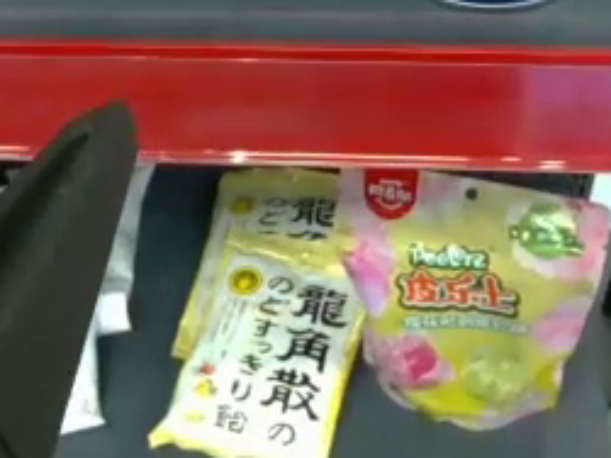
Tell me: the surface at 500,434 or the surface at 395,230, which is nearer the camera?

the surface at 395,230

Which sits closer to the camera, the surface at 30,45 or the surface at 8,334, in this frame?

the surface at 8,334

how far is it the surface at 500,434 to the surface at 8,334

58.7 centimetres

